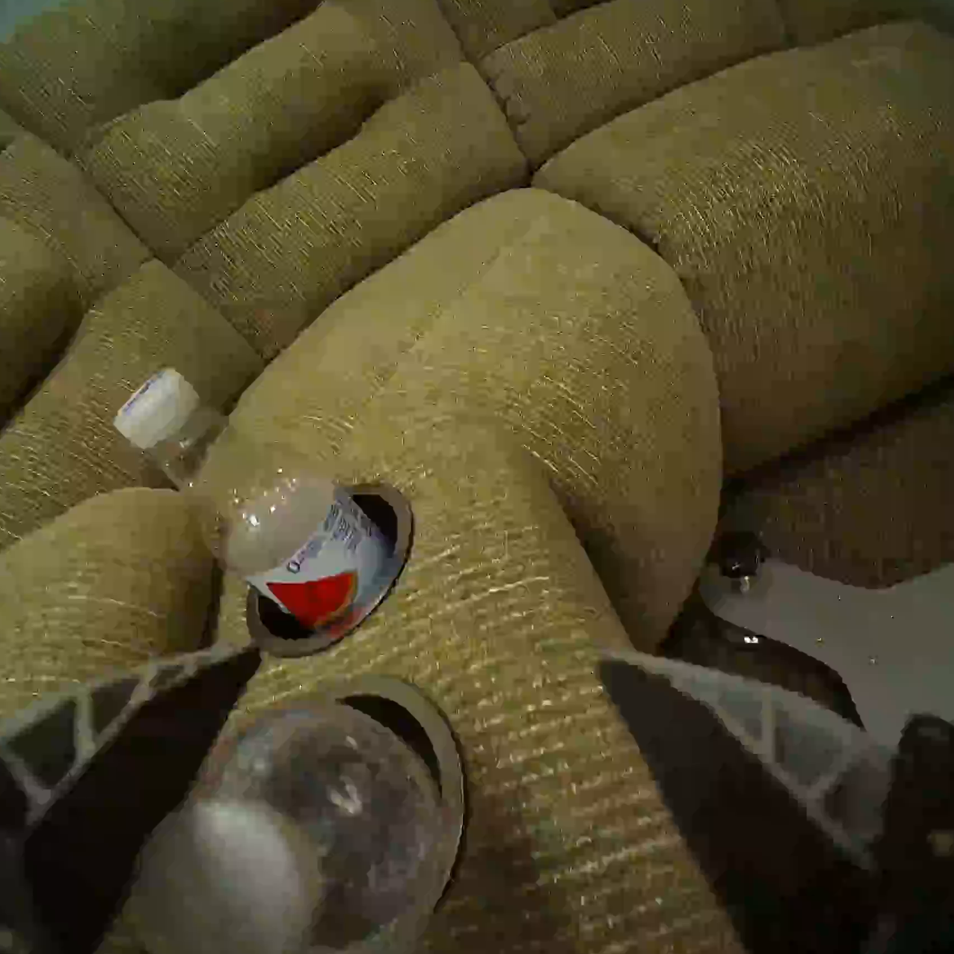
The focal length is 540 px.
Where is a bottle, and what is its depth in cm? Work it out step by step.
Position in the image: (282, 527)
Edge pixels: (123, 407), (377, 597)
Size in the image = √((377 − 123)² + (597 − 407)²) = 317 px
Actual size ≈ 13.9 cm
Distance = focal length × actual size / size in the image = 540 × 13.9 / 317 = 23.7 cm
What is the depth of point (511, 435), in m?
0.323
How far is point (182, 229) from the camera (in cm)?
73.0
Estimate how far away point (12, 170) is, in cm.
58.2
